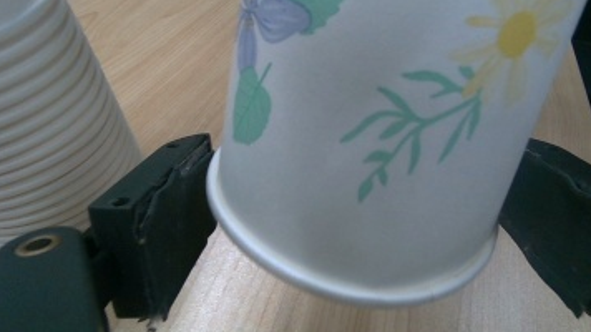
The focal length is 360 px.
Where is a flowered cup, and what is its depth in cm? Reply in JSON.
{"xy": [400, 53], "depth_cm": 5.3}
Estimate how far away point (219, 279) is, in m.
0.16
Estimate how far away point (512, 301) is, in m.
0.16
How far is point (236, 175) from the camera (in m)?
0.07
